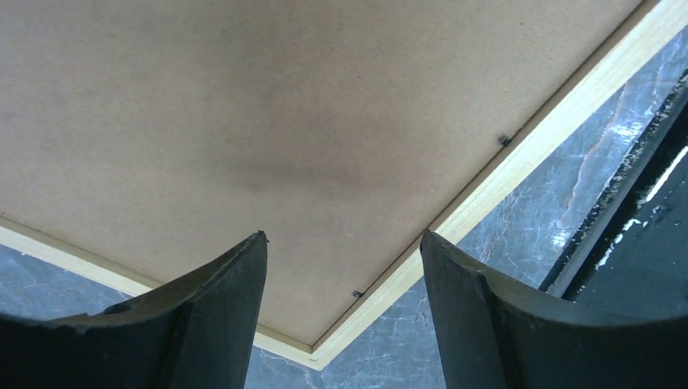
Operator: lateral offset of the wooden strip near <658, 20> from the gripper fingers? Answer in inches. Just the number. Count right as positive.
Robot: 5.0
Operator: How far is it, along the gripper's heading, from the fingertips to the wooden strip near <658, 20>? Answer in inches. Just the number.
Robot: 2.4
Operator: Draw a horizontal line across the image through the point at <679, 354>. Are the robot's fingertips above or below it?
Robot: above
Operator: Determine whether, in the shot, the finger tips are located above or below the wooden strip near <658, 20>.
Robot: below
